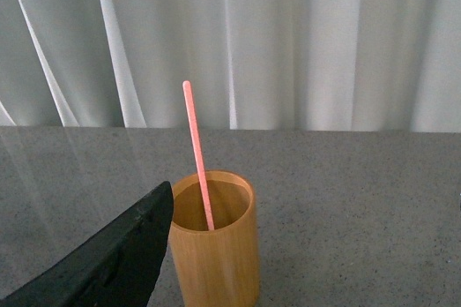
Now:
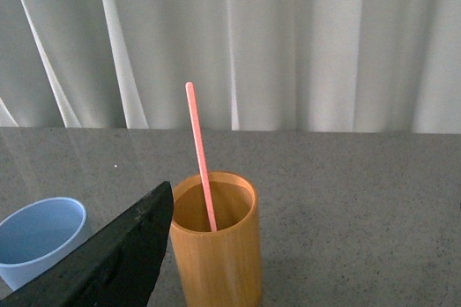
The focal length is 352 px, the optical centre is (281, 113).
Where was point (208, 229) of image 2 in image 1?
[205, 228]
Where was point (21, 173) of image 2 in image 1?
[19, 172]
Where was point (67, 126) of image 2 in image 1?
[65, 125]
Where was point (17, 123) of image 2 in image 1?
[14, 122]
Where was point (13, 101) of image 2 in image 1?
[11, 101]
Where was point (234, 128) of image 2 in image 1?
[232, 127]
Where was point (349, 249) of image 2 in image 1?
[347, 248]
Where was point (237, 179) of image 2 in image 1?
[235, 178]
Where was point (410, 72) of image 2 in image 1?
[408, 71]
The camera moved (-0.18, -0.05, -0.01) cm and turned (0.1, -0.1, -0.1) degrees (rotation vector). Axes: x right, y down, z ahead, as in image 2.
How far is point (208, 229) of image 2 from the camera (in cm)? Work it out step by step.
Same point in image 1: (205, 228)
Lens distortion: small
With the camera's turn undone = (205, 228) rotated by (-0.1, 0.1, 0.1) degrees = (205, 229)
Shift in x = 205 − 208 = -3 px, too small to triangulate
Estimated depth ≈ 36.0 cm
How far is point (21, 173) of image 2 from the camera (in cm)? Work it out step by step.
Same point in image 1: (19, 172)
Lens distortion: small
With the camera's turn undone = (19, 172) rotated by (-0.1, 0.1, 0.1) degrees = (20, 172)
Shift in x = 20 − 21 = -1 px, too small to triangulate
Estimated depth ≈ 55.6 cm
